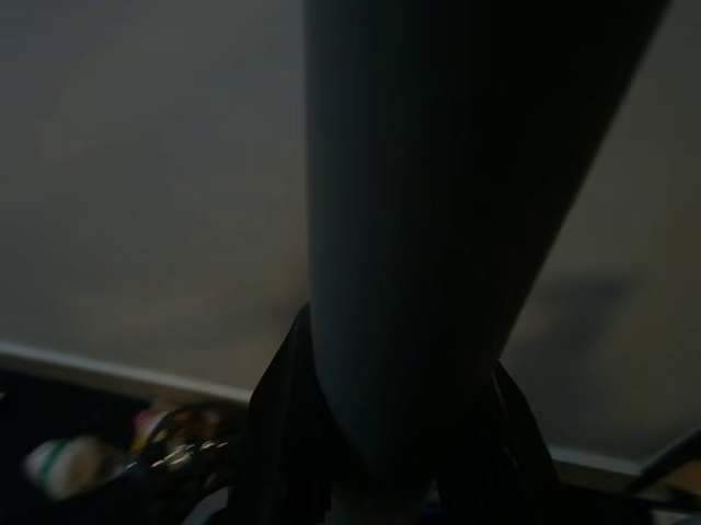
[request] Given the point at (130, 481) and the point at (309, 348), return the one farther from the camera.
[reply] The point at (130, 481).
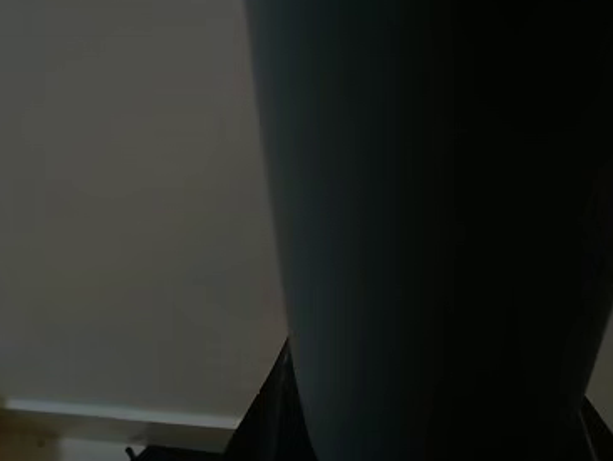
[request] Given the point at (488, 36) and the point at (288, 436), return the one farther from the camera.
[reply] The point at (288, 436).
